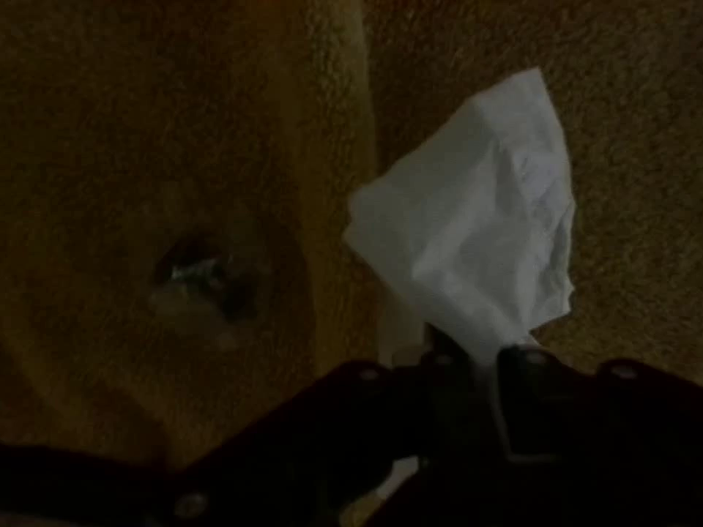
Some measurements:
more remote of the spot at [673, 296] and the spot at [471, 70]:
The spot at [673, 296].
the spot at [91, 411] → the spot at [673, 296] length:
23.0 centimeters.
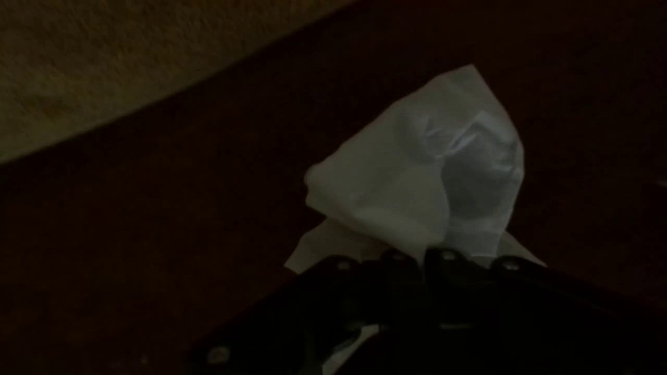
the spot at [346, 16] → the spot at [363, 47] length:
1.4 centimeters.
